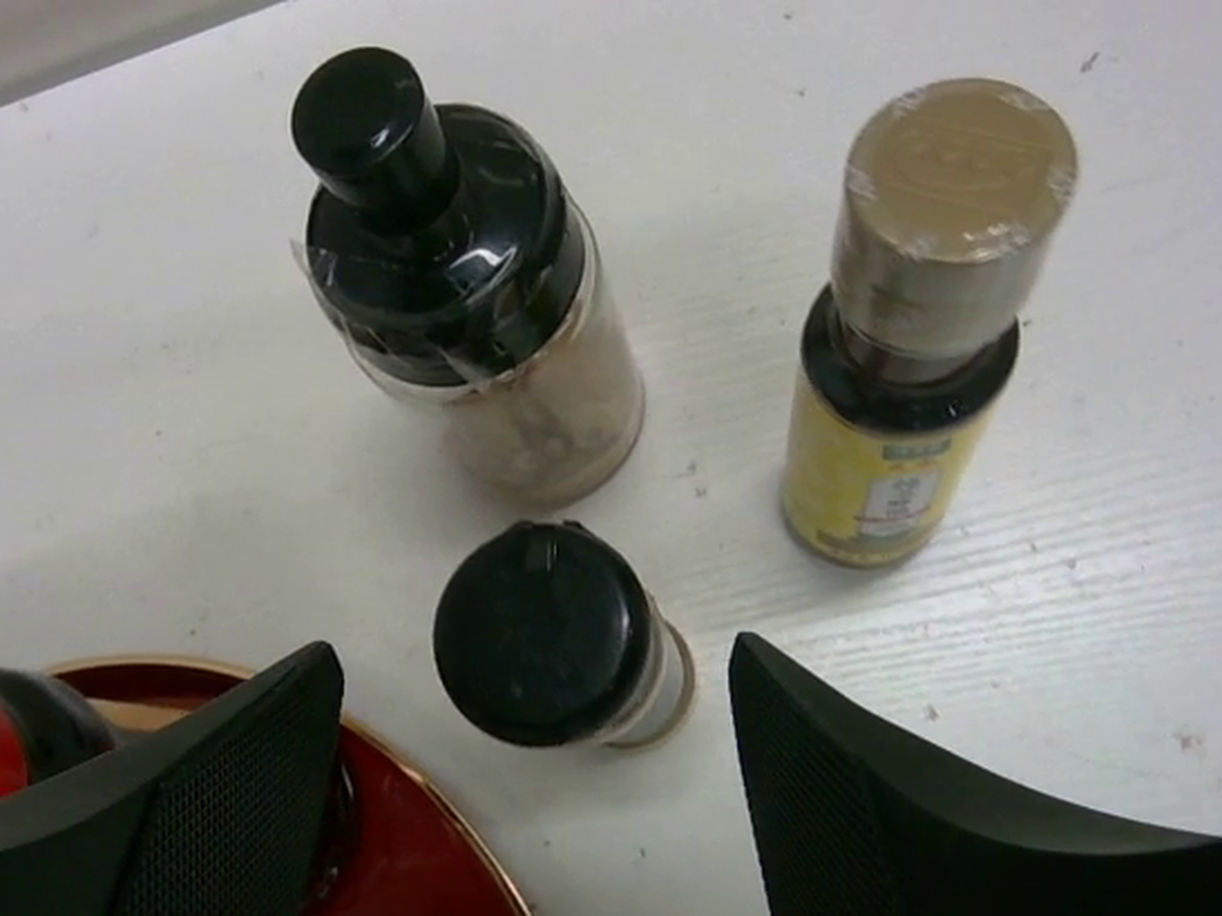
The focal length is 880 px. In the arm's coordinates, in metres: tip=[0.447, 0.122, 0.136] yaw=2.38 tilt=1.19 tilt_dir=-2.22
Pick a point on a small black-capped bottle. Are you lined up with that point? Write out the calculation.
Small black-capped bottle: pixel (555, 649)
Going straight down, the gripper lands at: (545, 664)
Gap right in the image ≈ 0.002 m
Gap up in the image ≈ 0.002 m
Image right, in the arm's axes = (cos(yaw), sin(yaw)) = (cos(2.38), sin(2.38)) = (-0.724, 0.690)
Image up, in the arm's axes = (-sin(yaw), cos(yaw)) = (-0.690, -0.724)
Move = gap right × image right + gap up × image up = 0.002 × (-0.724, 0.690) + 0.002 × (-0.690, -0.724) = (-0.003, 0.000) m
Target = tip + move = (0.447, 0.122) + (-0.003, 0.000) = (0.444, 0.122) m
Length of the move = √((-0.003)² + 0.000²) = 0.003 m
Lined up (within 0.02 m)? 0.003 < 0.02, so yes
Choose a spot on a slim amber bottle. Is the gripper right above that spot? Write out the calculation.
Slim amber bottle: pixel (963, 168)
Going straight down, the gripper lands at: (545, 664)
Gap right in the image ≈ 0.069 m
Gap up in the image ≈ 0.052 m
Image right, in the arm's axes = (cos(yaw), sin(yaw)) = (cos(2.38), sin(2.38)) = (-0.724, 0.690)
Image up, in the arm's axes = (-sin(yaw), cos(yaw)) = (-0.690, -0.724)
Move = gap right × image right + gap up × image up = 0.069 × (-0.724, 0.690) + 0.052 × (-0.690, -0.724) = (-0.086, 0.010) m
Target = tip + move = (0.447, 0.122) + (-0.086, 0.010) = (0.361, 0.132) m
Length of the move = √((-0.086)² + 0.010²) = 0.087 m
Lined up (within 0.02 m)? 0.087 ≥ 0.02, so no
